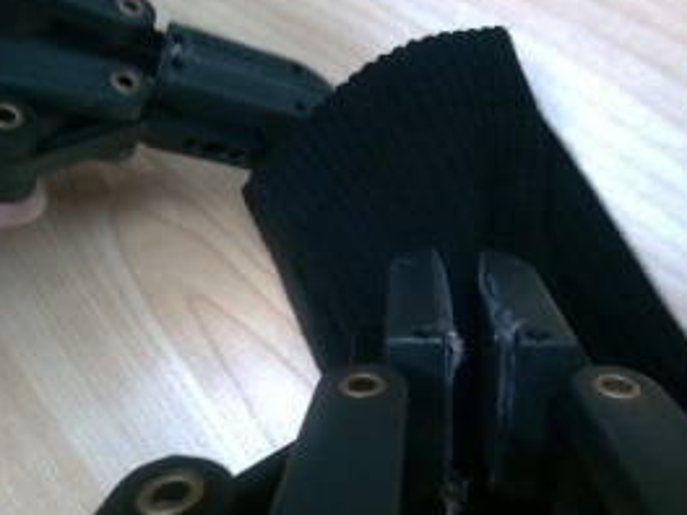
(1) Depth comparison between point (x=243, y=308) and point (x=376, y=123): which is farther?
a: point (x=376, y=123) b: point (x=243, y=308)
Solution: b: point (x=243, y=308)
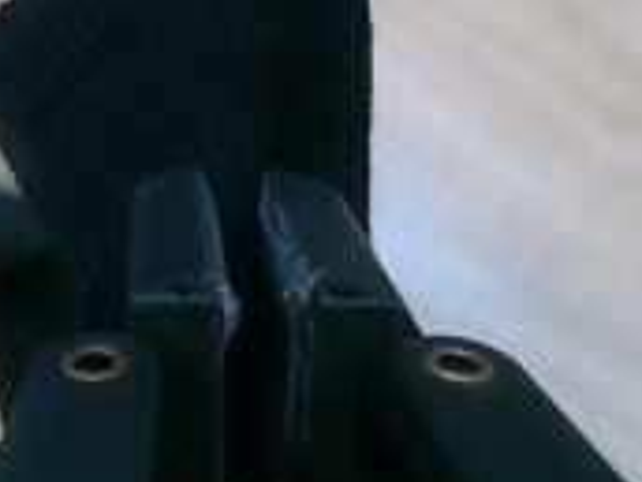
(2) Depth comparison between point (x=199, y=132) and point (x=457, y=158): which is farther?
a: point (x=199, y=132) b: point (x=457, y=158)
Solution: b: point (x=457, y=158)
